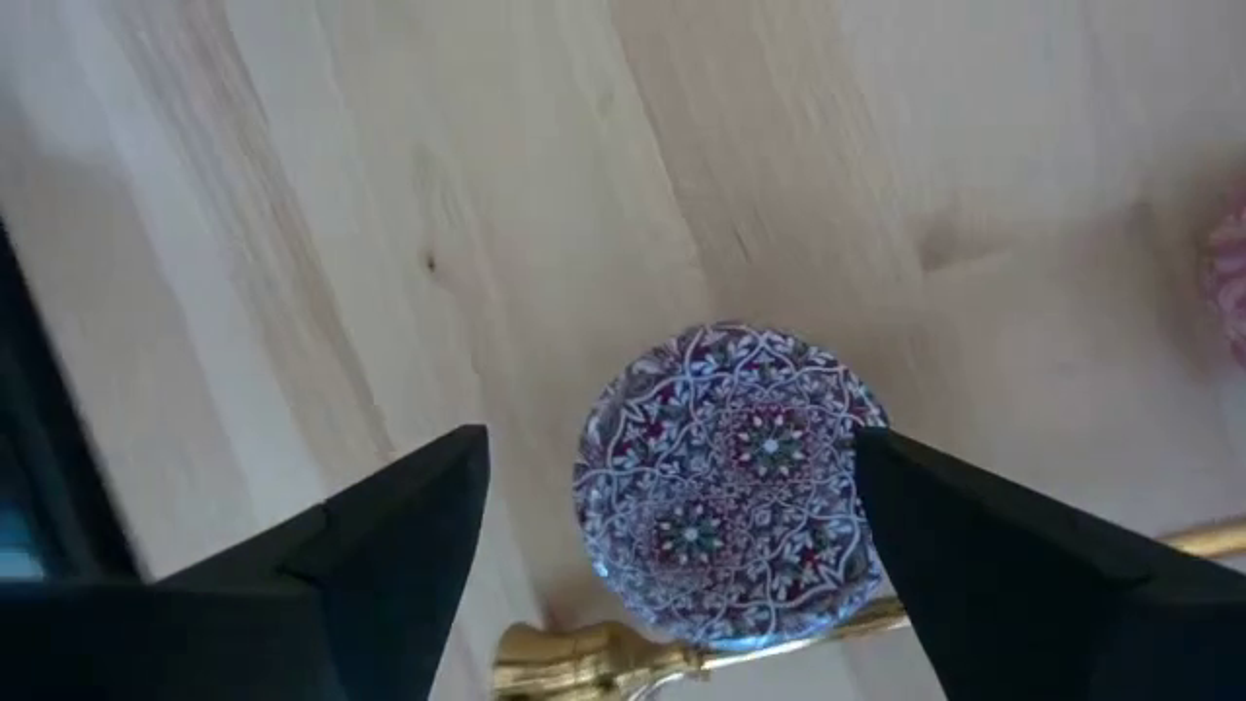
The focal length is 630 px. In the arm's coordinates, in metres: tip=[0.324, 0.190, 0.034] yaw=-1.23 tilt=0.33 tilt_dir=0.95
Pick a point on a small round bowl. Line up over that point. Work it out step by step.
Small round bowl: pixel (738, 479)
Where the gripper would land: (686, 443)
Error right in the image ~ 0.009 m
Error up in the image ~ -0.007 m
Image right, in the arm's axes = (cos(yaw), sin(yaw)) = (cos(-1.23), sin(-1.23)) = (0.334, -0.942)
Image up, in the arm's axes = (-sin(yaw), cos(yaw)) = (0.942, 0.334)
Move = error right * image right + error up * image up = 0.009 * (0.334, -0.942) + (-0.007) * (0.942, 0.334) = (-0.004, -0.011) m
Target = tip + move = (0.324, 0.190) + (-0.004, -0.011) = (0.320, 0.179) m
Distance to move = sqrt((-0.004)**2 + (-0.011)**2) = 0.012 m
Lined up to begin with (within 0.02 m)? 0.012 < 0.02, so yes
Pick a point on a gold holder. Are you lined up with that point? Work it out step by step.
Gold holder: pixel (643, 653)
Where the gripper would land: (686, 443)
Error right in the image ~ -0.011 m
Error up in the image ~ -0.052 m
Image right, in the arm's axes = (cos(yaw), sin(yaw)) = (cos(-1.23), sin(-1.23)) = (0.334, -0.942)
Image up, in the arm's axes = (-sin(yaw), cos(yaw)) = (0.942, 0.334)
Move = error right * image right + error up * image up = -0.011 * (0.334, -0.942) + (-0.052) * (0.942, 0.334) = (-0.053, -0.007) m
Target = tip + move = (0.324, 0.190) + (-0.053, -0.007) = (0.271, 0.183) m
Distance to move = sqrt((-0.053)**2 + (-0.007)**2) = 0.053 m
Lined up (within 0.02 m)? 0.053 >= 0.02, so no
